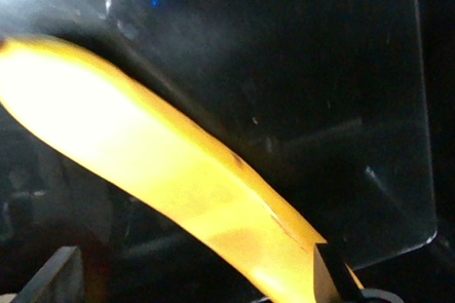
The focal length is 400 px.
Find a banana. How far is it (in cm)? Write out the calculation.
Location: (150, 162)
Endpoints: (150, 206), (205, 131)
Size in pixels = √((205 - 150)² + (206 - 131)²) = 93 px
Actual size ≈ 3.9 cm
Distance from the camera = focal length × actual size / size in pixels = 400 × 3.9 / 93 = 16.8 cm
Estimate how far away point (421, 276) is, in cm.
22.8
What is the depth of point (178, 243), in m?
0.22
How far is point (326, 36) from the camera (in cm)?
18.9
